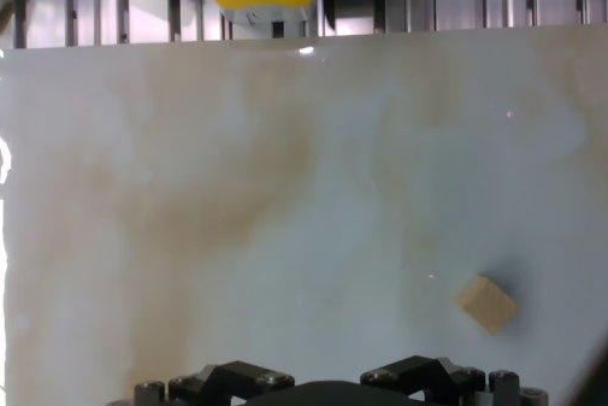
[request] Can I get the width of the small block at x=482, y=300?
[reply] 3.8cm
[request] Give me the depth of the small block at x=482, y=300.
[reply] 40.2cm
